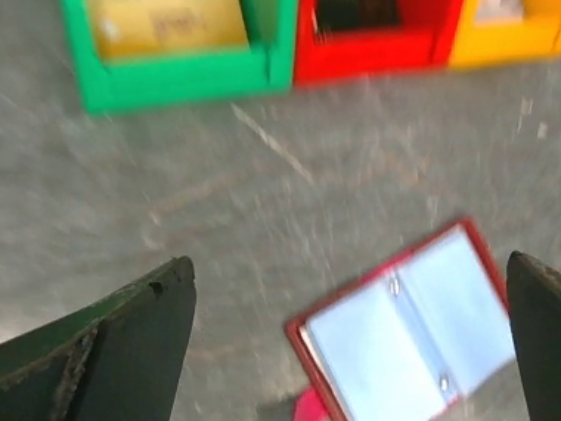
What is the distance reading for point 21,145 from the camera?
1.117 feet

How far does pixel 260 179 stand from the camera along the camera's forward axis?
1.234 feet

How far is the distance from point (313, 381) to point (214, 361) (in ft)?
0.204

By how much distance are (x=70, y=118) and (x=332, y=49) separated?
16.0 cm

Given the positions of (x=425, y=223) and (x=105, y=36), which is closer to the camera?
(x=105, y=36)

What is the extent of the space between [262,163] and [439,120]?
144mm

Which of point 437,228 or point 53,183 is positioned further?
point 437,228

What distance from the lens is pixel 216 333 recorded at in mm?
349

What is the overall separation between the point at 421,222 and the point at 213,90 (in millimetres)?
169

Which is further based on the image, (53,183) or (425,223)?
(425,223)

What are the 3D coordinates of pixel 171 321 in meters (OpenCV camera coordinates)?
(-0.024, 0.025, 0.135)

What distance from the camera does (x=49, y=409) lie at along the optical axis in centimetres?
8.5

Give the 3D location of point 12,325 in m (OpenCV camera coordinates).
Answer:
(-0.138, 0.060, 0.321)

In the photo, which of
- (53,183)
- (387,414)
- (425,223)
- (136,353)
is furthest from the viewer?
(425,223)

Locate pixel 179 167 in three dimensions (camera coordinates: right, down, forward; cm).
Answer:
(-6.0, -2.6, 36.3)

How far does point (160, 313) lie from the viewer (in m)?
0.127

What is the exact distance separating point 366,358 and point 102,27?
10.08 inches

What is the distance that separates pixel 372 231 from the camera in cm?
39.1

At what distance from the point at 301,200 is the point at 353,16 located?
138 mm

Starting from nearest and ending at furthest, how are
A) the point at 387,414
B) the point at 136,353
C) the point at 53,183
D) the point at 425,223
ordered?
1. the point at 136,353
2. the point at 53,183
3. the point at 387,414
4. the point at 425,223

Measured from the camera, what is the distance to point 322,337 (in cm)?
36.4

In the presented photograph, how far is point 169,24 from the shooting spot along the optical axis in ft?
1.180

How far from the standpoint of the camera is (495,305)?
39.6cm
